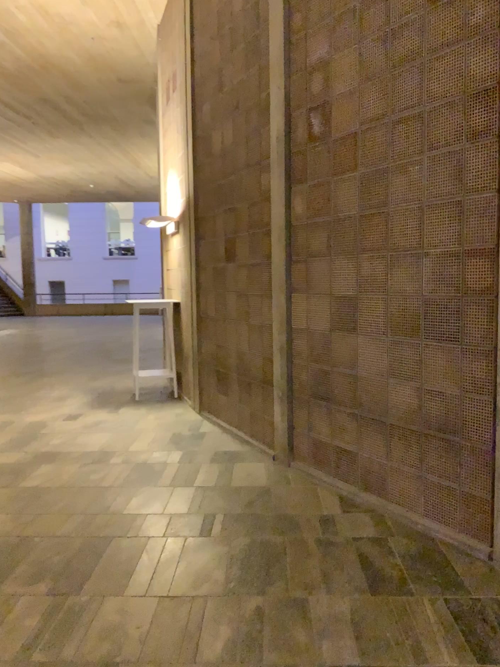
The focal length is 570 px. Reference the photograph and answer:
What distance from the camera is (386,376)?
341 cm

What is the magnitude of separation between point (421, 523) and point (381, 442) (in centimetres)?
51

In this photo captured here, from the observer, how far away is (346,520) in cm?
336

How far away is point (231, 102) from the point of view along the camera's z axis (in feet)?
15.1

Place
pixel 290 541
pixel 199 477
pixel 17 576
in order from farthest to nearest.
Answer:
pixel 199 477 → pixel 290 541 → pixel 17 576

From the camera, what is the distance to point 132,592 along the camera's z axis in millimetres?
2614

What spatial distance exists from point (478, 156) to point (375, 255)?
0.83 meters

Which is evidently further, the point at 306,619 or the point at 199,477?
the point at 199,477

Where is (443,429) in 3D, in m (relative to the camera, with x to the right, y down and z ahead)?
(1.04, 0.52, 3.09)

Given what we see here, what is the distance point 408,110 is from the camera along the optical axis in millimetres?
3122

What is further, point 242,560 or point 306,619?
point 242,560

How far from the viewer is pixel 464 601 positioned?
2.51 metres

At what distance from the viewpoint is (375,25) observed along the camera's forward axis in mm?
3282

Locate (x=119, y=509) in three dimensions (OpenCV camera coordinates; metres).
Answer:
(-0.81, 1.09, 3.54)

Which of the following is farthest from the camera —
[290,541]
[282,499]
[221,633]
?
[282,499]

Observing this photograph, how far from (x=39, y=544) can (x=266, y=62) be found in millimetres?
3665

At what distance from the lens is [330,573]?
2.75 metres

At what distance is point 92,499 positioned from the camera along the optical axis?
3.71 metres

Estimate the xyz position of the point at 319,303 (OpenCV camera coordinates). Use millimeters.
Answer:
(478, -204, 3897)

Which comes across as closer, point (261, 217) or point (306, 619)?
point (306, 619)

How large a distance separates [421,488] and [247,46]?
348 centimetres

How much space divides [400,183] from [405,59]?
0.66m

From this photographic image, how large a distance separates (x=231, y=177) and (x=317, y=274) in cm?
141
